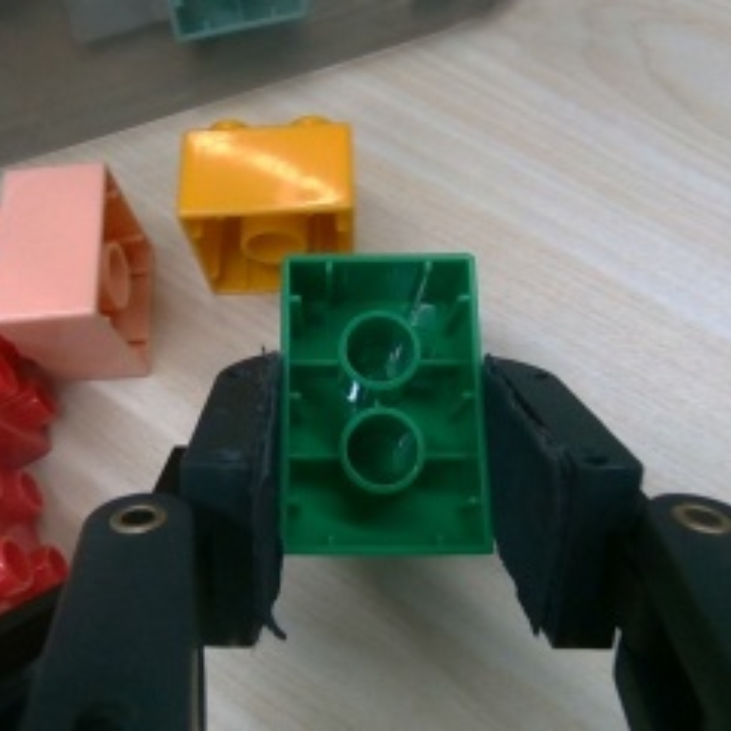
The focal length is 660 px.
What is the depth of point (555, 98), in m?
0.161
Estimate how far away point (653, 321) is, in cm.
13.9
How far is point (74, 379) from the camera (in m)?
0.138
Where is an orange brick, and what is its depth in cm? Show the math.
Pixel: (269, 199)
Endpoints: (177, 212), (354, 200)
Apparent span = √((354 - 177)² + (212 - 200)²) = 177 px
Physical span ≈ 3.1 cm
Distance = focal length · physical span / apparent span = 660 · 3.1 / 177 = 11.6 cm
